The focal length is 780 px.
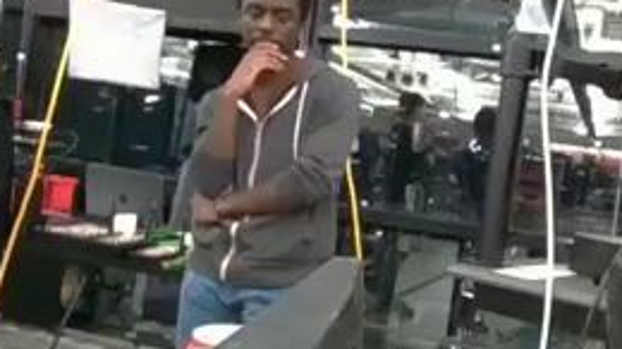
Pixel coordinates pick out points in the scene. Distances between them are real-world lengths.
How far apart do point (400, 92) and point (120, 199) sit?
136.0 centimetres

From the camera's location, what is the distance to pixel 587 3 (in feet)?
10.516

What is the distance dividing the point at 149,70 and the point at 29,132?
126.5cm

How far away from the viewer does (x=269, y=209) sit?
1.892 metres

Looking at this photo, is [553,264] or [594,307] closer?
[594,307]

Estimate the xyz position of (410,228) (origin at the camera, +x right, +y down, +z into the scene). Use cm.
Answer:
(45.9, 24.3, 350.8)

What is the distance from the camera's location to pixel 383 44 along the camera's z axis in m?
3.602

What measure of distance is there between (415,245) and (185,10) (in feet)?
5.081

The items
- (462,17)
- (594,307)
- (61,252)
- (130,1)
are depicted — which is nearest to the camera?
(594,307)

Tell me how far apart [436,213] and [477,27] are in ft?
2.842

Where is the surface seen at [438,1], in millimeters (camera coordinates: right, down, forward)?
(594, -799, 3504)

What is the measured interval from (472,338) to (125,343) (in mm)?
2894

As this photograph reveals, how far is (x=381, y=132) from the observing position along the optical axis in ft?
11.784

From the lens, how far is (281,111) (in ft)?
6.453

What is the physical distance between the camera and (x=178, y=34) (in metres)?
3.878

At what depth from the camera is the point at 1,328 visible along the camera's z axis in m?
4.140

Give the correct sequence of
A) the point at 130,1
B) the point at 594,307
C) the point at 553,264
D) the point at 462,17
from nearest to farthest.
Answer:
1. the point at 594,307
2. the point at 553,264
3. the point at 462,17
4. the point at 130,1

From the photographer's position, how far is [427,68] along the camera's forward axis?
353.4 cm

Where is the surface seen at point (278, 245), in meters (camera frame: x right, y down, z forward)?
(-0.072, 0.171, 1.924)

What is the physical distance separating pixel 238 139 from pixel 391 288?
1.773 m

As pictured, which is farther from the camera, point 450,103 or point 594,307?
point 450,103

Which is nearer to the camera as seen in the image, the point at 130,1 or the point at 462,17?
the point at 462,17

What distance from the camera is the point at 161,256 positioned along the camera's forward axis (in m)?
2.441
